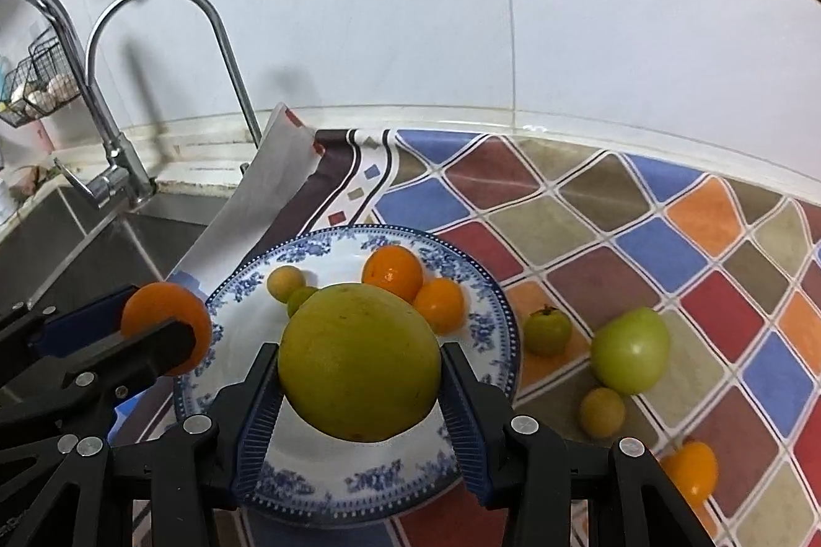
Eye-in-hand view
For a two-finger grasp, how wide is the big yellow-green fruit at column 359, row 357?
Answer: Roughly 1.9 in.
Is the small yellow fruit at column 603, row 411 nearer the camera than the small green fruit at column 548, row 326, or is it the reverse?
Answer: The small yellow fruit is closest.
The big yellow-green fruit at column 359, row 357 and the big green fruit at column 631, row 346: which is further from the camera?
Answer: The farther one is the big green fruit.
